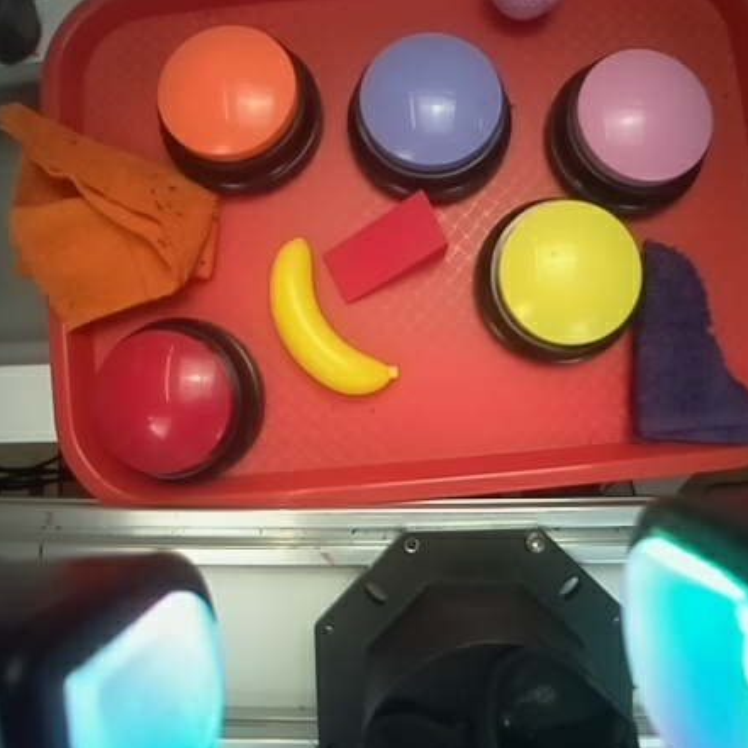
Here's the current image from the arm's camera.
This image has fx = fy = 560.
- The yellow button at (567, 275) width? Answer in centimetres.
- I'd say 7.6 centimetres.
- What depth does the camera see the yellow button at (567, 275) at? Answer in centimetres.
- It's roughly 27.9 centimetres from the lens.
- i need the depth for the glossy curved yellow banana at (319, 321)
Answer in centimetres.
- I'd estimate 28.8 centimetres.
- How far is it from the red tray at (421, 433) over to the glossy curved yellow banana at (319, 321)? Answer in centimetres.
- About 8.1 centimetres apart.
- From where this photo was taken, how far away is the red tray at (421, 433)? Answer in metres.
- Close to 0.308 metres.
